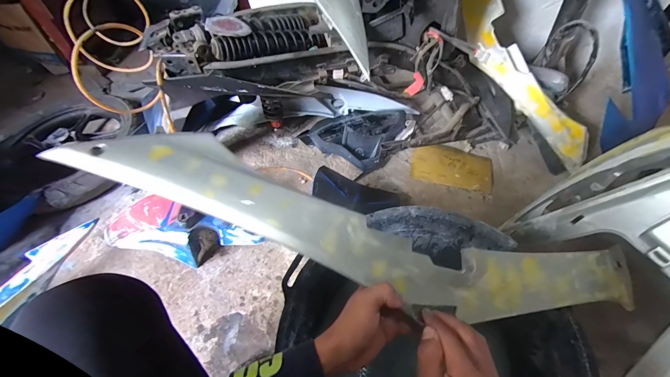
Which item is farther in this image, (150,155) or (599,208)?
(599,208)

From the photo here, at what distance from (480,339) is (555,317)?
0.849ft

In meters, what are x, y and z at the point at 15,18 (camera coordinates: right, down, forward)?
(-1.011, -0.536, 0.923)

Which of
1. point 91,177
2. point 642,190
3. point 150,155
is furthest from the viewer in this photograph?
point 91,177

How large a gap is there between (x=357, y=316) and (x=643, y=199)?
1.560ft

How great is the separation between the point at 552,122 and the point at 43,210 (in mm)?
1386

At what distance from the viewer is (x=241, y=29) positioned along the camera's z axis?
566 millimetres

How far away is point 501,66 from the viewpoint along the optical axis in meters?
0.77

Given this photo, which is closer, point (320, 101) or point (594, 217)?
point (594, 217)

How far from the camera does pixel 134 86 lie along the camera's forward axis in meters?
1.18

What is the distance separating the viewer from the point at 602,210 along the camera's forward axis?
483 mm

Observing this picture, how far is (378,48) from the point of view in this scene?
23.42 inches

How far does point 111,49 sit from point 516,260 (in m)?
1.53

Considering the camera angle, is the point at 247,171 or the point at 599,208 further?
the point at 599,208

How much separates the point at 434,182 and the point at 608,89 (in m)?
0.74

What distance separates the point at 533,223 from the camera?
0.59m

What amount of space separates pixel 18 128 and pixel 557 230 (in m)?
1.63

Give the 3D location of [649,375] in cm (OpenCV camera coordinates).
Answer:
(50.2, 29.8, 46.7)

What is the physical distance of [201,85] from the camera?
571mm

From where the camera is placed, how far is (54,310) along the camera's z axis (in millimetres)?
309

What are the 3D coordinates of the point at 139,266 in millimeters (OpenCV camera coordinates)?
(-503, 201, 754)

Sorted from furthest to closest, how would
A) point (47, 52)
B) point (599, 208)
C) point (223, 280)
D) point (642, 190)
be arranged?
point (47, 52) → point (223, 280) → point (599, 208) → point (642, 190)

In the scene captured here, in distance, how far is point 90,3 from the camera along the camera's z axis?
86.5 cm
